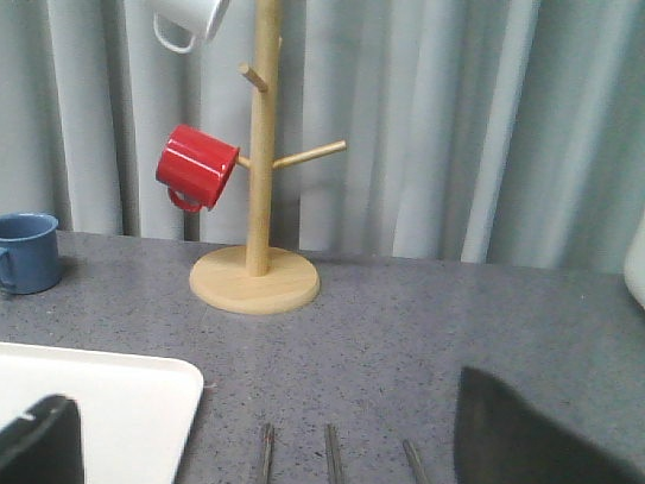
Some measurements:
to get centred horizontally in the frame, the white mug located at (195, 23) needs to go right.
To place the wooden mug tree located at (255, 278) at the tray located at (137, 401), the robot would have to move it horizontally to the left in the image.
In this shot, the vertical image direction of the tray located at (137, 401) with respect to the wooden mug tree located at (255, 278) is down.
